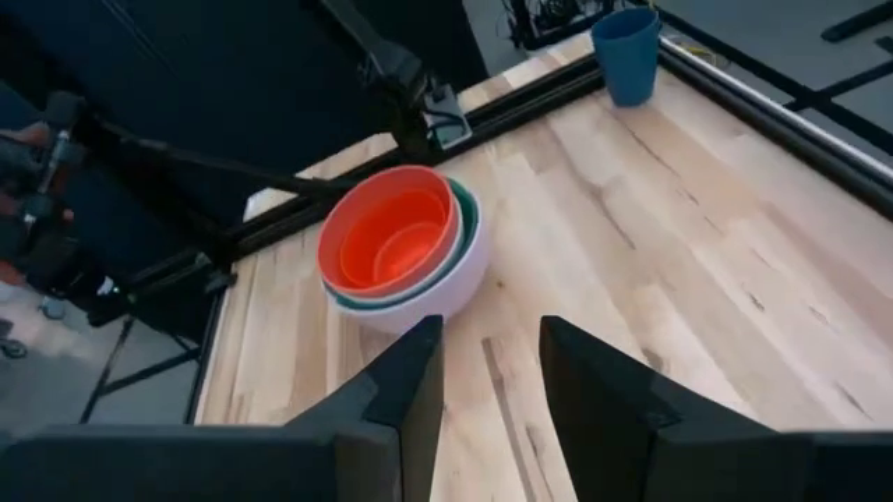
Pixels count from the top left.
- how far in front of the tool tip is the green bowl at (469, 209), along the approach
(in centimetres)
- 34.4 centimetres
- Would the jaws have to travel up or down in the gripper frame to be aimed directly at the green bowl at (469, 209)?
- down
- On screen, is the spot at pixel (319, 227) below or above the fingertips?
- above
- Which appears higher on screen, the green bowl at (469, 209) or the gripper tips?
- the green bowl at (469, 209)
